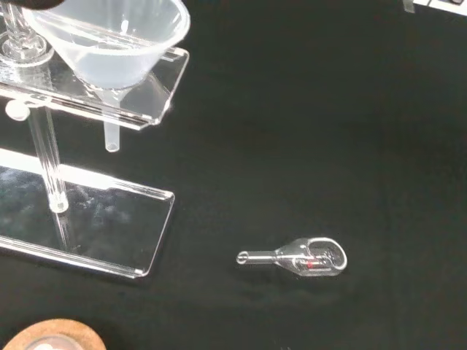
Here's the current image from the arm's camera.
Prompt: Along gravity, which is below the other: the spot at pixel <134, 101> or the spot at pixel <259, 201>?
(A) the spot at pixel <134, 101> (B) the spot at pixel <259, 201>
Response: B

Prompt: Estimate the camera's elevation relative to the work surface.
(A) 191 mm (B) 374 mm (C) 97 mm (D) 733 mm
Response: B

